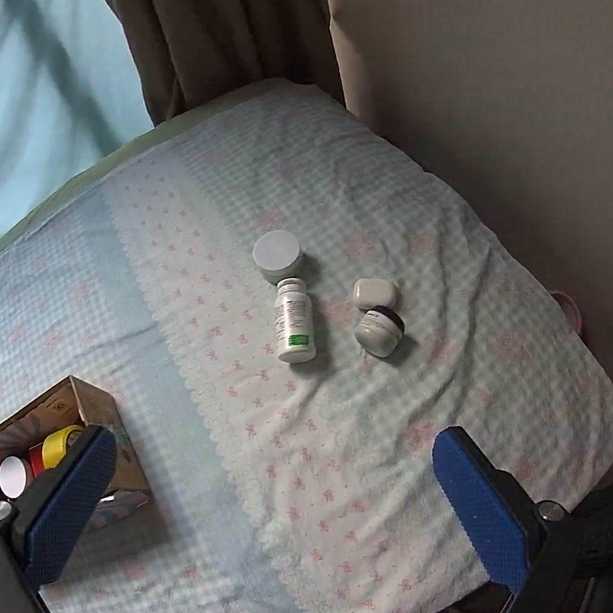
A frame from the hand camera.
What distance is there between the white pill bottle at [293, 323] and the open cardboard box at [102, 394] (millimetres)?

301 mm

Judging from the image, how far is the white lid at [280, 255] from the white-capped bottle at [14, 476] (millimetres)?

540 mm

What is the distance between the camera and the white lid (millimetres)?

520 mm

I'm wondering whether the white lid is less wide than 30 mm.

Nope

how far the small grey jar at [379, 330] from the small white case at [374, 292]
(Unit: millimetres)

74 mm

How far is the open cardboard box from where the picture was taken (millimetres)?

507 mm

